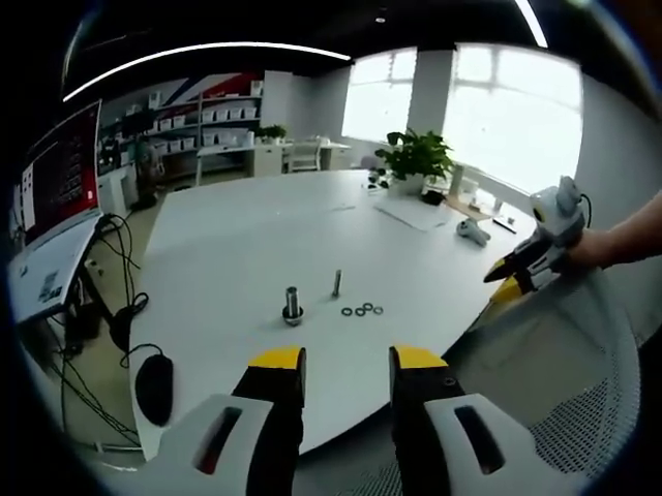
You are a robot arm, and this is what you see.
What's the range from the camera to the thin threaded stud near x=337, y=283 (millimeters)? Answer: about 400mm
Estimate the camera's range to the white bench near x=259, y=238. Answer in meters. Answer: about 0.567m
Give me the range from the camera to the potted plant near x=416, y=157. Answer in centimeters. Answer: about 100.5cm
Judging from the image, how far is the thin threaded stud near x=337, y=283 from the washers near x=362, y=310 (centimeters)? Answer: about 6.8cm
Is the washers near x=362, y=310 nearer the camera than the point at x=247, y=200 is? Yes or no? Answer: yes
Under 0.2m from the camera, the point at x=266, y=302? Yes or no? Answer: no
